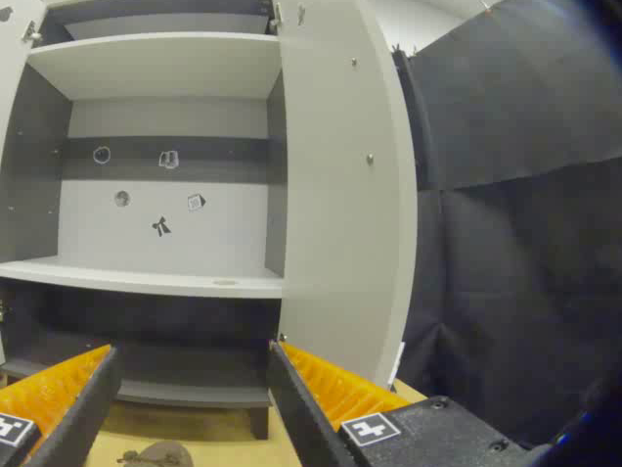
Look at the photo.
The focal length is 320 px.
Question: Please tell me the depth of the shoe cabinet at x=158, y=280 as seen from the camera. I need it in inches. Return JSON.
Answer: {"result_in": 15.5}

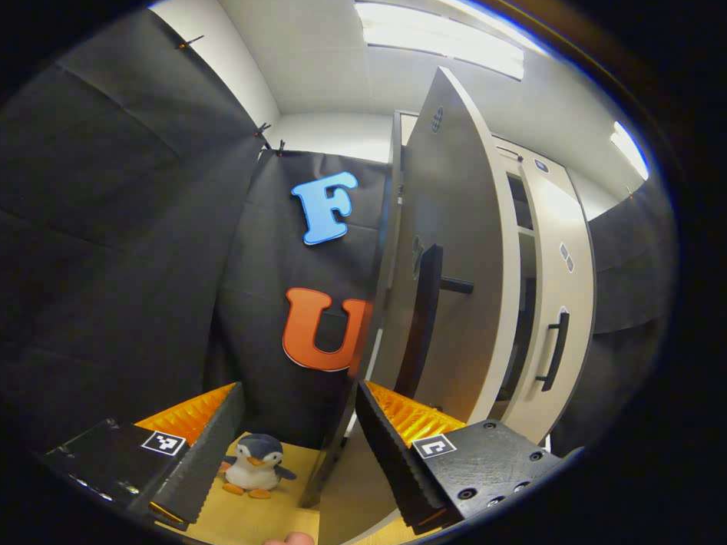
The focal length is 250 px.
Question: Please tell me the depth of the surface at x=368, y=164 as seen from the camera. I need it in inches. Return JSON.
Answer: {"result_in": 43.1}

